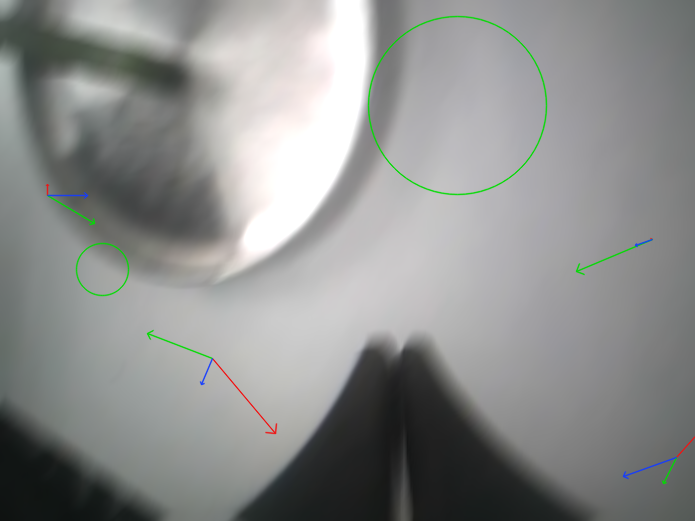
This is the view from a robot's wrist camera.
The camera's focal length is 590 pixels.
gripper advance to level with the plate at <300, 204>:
8.0 inches
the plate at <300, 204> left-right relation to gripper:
left
